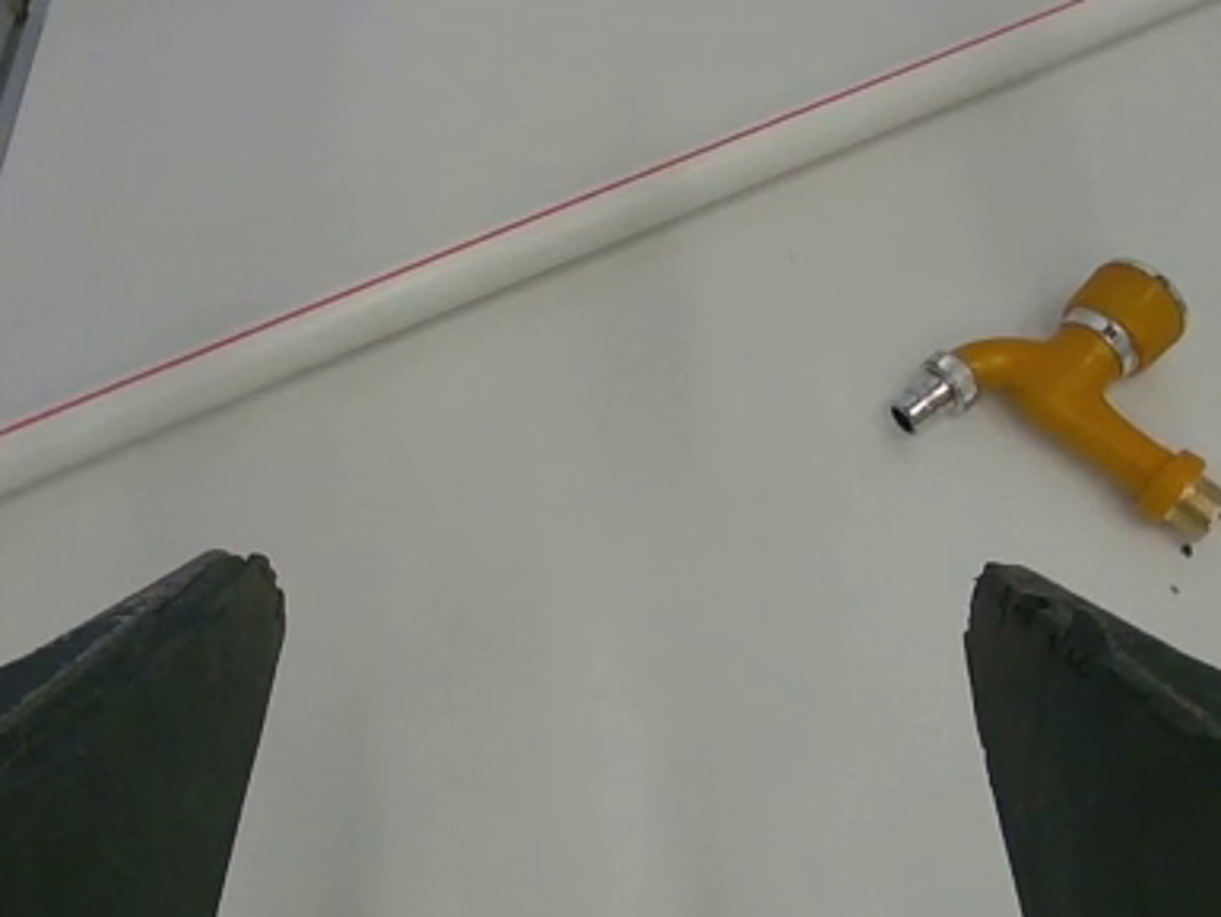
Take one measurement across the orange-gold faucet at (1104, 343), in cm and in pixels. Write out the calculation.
Real size ≈ 7.0 cm
Edge pixels: (1066, 442), (1136, 265)
Apparent size = sqrt((1136 - 1066)^2 + (442 - 265)^2) = 190 px
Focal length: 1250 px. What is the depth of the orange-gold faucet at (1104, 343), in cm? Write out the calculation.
Distance = focal length * real size / apparent size = 1250 * 7.0 / 190 = 46.1 cm
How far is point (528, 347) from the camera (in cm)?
48.2
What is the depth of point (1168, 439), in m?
0.446
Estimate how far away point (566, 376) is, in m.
0.474
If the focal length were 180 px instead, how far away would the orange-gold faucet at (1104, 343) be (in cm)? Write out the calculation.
Distance = focal length * real size / apparent size = 180 * 7.0 / 190 = 6.6 cm
